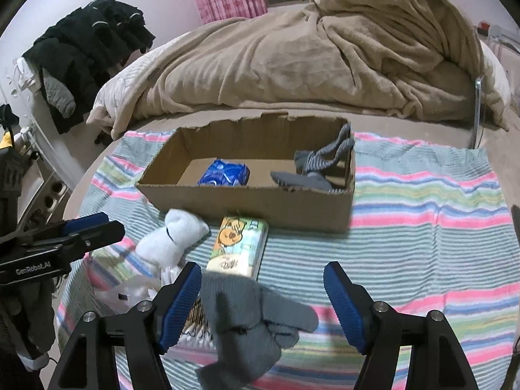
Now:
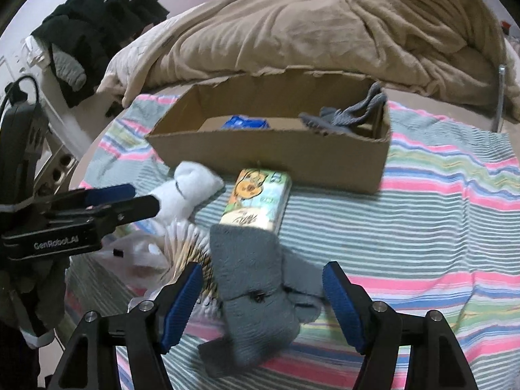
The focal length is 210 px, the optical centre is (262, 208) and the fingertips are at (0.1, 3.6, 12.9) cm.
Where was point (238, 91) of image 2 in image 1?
[219, 135]
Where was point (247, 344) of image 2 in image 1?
[236, 367]
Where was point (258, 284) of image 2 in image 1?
[241, 320]
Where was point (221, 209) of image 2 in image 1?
[207, 252]
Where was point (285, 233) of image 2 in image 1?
[264, 273]
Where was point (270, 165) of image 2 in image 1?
[248, 213]
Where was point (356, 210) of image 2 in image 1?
[328, 249]
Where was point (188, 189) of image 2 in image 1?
[178, 236]
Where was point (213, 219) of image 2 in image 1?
[201, 261]
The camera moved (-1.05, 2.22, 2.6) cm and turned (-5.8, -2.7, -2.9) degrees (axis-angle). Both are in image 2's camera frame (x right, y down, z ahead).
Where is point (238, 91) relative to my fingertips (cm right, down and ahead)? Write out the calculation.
In image 1: (219, 135)
Lens distortion: too large to triangulate
Depth ≈ 25.6 cm
Right of the camera ≈ -3.3 cm
Down from the camera ≈ -16.1 cm
From the fingertips = (right, down, depth) − fingertips = (-3.3, -16.1, 25.6) − (0.1, 3.6, 12.9) = (-3.4, -19.7, 12.7) cm
Is that point where the fingertips would close? no
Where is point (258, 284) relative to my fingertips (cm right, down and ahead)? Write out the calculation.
In image 1: (241, 320)
Lens distortion: too large to triangulate
Depth ≈ 12.5 cm
Right of the camera ≈ -0.2 cm
Down from the camera ≈ 4.7 cm
From the fingertips = (right, down, depth) − fingertips = (-0.2, 4.7, 12.5) − (0.1, 3.6, 12.9) = (-0.3, 1.1, -0.4) cm
Is that point where the fingertips would close? yes
